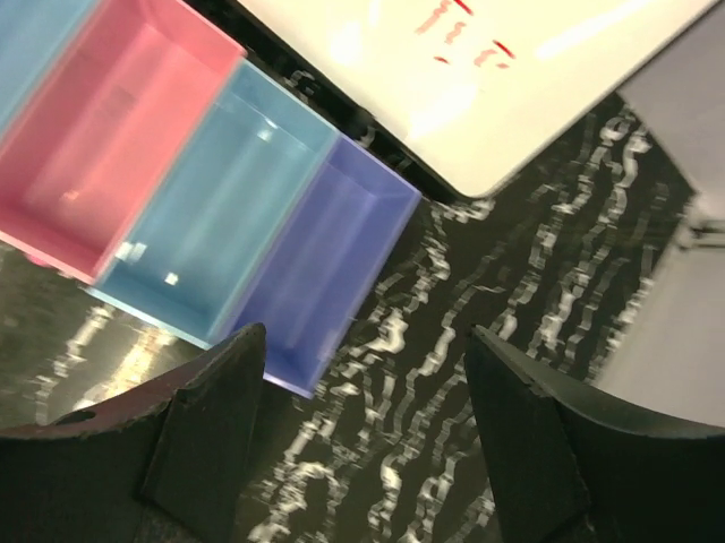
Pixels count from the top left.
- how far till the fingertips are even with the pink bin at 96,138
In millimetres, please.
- Roughly 188 millimetres.
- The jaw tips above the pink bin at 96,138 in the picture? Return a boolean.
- False.
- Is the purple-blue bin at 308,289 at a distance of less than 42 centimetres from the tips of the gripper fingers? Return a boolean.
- True
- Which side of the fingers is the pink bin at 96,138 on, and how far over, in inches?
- 7.3 inches left.
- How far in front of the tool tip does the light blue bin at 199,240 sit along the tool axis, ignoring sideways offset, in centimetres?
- Roughly 15.7 centimetres.
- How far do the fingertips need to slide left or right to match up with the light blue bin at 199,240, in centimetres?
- 12.4 centimetres left.
